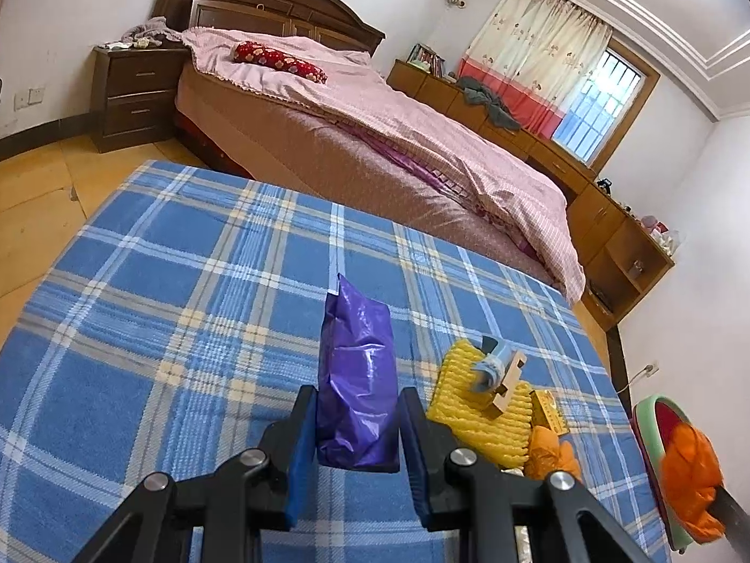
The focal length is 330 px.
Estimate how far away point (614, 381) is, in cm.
157.1
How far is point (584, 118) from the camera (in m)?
2.436
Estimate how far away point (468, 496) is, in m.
0.068
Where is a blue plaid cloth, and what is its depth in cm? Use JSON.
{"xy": [168, 335], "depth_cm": 15.4}
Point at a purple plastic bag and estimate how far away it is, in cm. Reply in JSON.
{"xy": [356, 419], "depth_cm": 10.5}
